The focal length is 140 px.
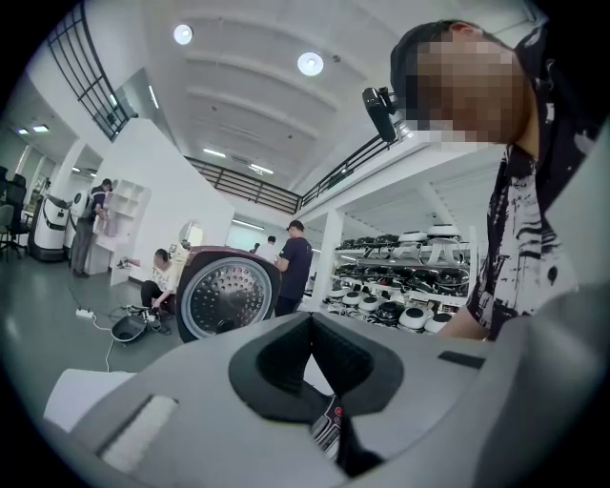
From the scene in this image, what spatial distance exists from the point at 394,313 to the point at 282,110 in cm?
630.0

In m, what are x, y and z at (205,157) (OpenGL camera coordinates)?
(-5.630, 4.742, -6.425)

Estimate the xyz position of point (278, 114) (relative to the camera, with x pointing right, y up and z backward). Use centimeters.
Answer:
(-97.7, 460.5, -415.0)

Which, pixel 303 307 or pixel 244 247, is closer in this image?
pixel 303 307

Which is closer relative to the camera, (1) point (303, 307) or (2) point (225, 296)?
(2) point (225, 296)

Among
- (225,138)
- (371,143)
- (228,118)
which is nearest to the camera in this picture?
(371,143)

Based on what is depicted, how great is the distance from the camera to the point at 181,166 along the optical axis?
7.519 ft

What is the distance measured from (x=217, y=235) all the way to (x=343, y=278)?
98.15 inches

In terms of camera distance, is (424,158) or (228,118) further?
(228,118)

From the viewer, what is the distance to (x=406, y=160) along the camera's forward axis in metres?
1.356

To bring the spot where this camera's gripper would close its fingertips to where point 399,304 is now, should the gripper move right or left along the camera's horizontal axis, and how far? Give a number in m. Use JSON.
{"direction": "right", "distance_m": 1.063}

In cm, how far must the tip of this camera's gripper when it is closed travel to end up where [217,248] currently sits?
25.9

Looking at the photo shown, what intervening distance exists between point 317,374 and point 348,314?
130.7 centimetres

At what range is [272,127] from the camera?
4623 millimetres

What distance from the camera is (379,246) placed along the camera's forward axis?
1.631 metres

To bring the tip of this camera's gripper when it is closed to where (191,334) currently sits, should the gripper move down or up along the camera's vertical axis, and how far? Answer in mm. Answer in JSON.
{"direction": "down", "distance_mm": 146}

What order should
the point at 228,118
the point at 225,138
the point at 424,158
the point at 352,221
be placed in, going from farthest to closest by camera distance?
the point at 225,138 > the point at 228,118 > the point at 352,221 > the point at 424,158

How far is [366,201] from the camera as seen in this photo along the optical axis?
211.8cm

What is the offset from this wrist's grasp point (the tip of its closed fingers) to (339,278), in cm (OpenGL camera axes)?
(50.1, -49.9, -198.2)

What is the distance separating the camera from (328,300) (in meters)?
2.188

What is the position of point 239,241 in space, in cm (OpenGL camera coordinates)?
(-247.5, 1.8, -510.6)

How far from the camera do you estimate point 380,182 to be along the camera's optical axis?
170.4 centimetres

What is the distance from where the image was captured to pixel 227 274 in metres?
0.301

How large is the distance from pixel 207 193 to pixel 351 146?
5.007 metres

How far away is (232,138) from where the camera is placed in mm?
5219

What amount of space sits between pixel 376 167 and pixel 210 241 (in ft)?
10.301

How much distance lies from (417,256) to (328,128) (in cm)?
538.6
